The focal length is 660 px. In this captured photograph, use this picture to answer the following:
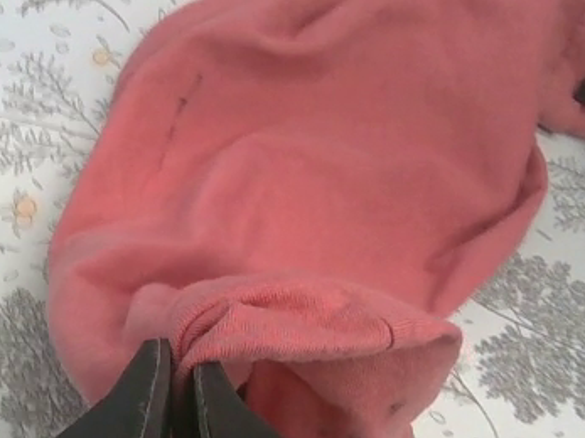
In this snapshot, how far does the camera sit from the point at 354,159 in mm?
345

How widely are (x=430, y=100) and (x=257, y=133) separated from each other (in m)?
0.094

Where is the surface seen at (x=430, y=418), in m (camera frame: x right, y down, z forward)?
(0.068, 0.099, 0.334)

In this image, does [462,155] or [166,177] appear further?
[462,155]

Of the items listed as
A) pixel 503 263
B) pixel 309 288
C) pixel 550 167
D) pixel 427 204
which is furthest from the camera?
pixel 550 167

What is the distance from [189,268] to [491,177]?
0.561 feet

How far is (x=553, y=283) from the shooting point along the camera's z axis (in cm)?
37.7

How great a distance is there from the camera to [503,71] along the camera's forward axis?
1.216 ft

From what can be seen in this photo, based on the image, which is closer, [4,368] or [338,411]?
[338,411]

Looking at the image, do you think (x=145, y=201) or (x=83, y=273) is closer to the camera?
(x=83, y=273)

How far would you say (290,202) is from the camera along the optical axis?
0.326 meters

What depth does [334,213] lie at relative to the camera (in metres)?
0.335

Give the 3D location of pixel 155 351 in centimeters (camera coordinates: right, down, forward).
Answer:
(-2.8, 2.7, 13.3)

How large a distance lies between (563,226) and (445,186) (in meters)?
0.082

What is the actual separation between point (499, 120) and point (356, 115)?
2.89 inches

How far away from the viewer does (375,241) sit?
341 millimetres

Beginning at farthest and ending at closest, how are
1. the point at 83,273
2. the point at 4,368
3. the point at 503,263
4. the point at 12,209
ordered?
1. the point at 503,263
2. the point at 12,209
3. the point at 4,368
4. the point at 83,273

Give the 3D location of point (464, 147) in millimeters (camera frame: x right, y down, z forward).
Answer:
(87, -36, 364)

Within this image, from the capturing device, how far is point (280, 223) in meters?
0.320

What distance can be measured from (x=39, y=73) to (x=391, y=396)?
28.1cm

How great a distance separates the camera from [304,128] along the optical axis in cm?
35.0

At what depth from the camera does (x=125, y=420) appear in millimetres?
94

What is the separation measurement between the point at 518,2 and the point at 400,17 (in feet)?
0.204
